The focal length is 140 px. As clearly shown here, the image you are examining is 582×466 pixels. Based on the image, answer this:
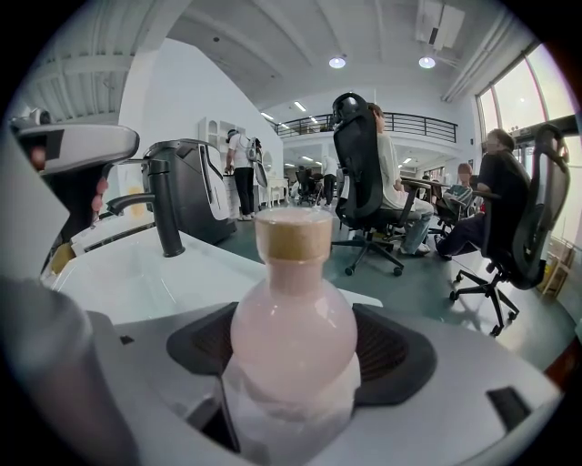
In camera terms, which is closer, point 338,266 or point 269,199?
point 338,266

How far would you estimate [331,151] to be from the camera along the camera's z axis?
5352 mm

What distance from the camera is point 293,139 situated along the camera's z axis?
5.47 m

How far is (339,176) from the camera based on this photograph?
5.324ft

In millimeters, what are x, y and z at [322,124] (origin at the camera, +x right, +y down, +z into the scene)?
(1233, -4830, 4873)

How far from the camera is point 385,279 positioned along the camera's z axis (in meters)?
0.82

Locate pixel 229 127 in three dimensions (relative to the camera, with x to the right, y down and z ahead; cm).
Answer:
(-126.4, -214.8, 214.9)

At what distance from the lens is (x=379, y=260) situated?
3.454 ft

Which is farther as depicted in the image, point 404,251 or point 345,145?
point 404,251

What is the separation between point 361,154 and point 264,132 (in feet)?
12.05

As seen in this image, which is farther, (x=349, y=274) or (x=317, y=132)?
(x=317, y=132)

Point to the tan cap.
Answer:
[294,238]

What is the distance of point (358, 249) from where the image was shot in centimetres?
125.2

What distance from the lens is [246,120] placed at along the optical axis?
2585 millimetres

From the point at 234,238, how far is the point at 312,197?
321.4 cm

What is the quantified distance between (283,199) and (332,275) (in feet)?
13.31

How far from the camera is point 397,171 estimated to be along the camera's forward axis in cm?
66.9

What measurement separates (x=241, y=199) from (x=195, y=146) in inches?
50.46
